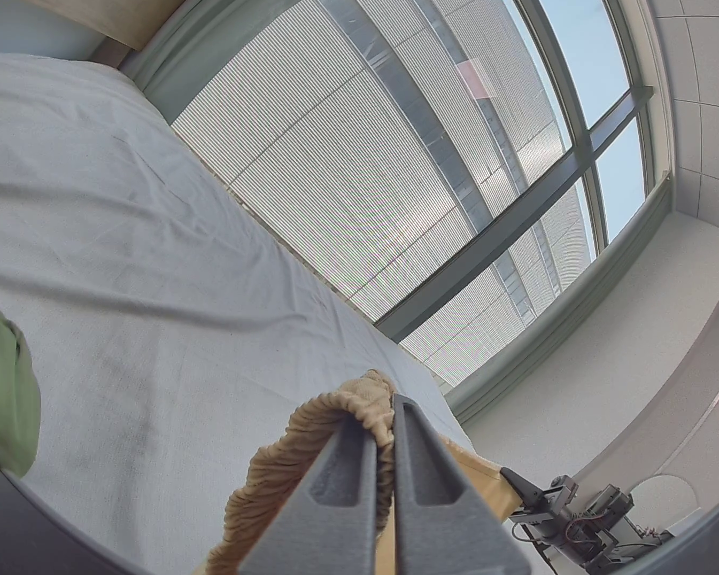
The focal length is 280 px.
Which is closer to the camera if you compare the spot at pixel column 465, row 99 and the spot at pixel column 563, row 292?

the spot at pixel column 465, row 99

I want to know how far the spot at pixel column 204, row 471 is from the spot at pixel column 465, row 99. A rough figure will do.

approximately 145 centimeters

Say which is more distant from the camera: the spot at pixel column 569, row 409 or the spot at pixel column 233, row 439.

the spot at pixel column 569, row 409

When you look at this picture and think about how far things are from the camera, which would you say is nearer, the spot at pixel column 204, row 471 or the spot at pixel column 501, row 403?

the spot at pixel column 204, row 471

how far between the spot at pixel column 233, row 439 and the spot at pixel column 569, row 409
A rough figure will do.

approximately 209 centimeters

